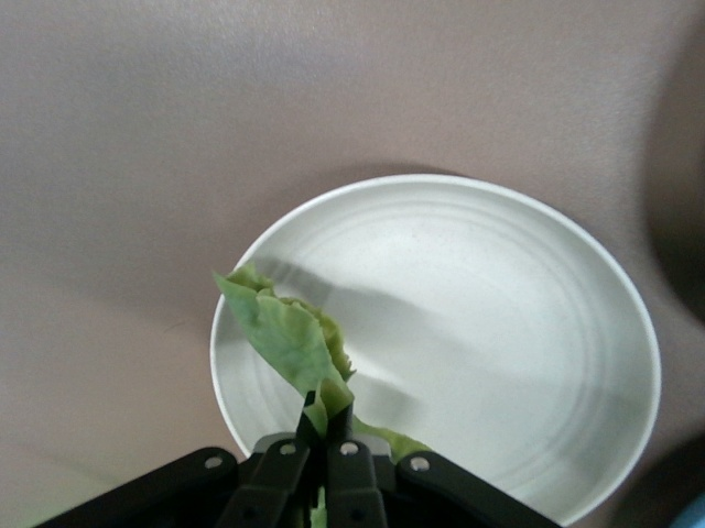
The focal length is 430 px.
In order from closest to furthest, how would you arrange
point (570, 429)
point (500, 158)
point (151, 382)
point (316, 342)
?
point (316, 342)
point (500, 158)
point (570, 429)
point (151, 382)

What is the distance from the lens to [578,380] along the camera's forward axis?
0.191 m

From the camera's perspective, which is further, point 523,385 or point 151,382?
point 151,382

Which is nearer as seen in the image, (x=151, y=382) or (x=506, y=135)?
(x=506, y=135)

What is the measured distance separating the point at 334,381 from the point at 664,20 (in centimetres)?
17.4

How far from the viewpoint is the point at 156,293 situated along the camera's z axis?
23.1 cm

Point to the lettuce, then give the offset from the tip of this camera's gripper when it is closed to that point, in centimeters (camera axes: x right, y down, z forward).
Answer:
[289,341], offset (-1.4, -3.5, -0.6)

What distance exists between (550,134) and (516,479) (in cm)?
16.6

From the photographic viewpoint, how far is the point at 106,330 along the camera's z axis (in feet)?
0.807

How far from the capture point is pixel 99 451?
283 mm

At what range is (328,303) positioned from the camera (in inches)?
8.02

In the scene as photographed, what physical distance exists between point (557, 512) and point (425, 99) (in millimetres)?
204

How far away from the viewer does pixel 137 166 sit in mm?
207

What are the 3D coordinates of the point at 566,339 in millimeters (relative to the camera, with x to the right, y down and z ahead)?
(93, 31, 187)

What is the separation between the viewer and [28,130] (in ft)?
0.693

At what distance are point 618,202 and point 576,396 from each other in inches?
3.46

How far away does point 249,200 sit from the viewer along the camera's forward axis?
0.664 feet

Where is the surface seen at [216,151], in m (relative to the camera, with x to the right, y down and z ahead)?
(-0.065, -0.054, 0.197)
